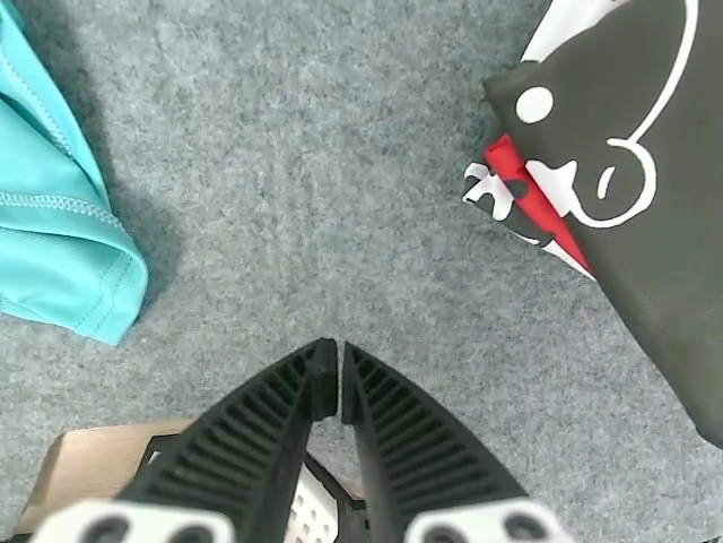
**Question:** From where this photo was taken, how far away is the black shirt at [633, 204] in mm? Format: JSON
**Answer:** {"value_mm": 163}

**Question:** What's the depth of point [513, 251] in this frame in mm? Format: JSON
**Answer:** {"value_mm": 235}

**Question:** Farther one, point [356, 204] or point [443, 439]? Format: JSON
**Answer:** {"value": "point [356, 204]"}

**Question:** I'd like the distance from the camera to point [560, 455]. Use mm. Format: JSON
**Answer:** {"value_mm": 264}

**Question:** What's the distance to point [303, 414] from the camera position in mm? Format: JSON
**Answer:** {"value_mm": 113}

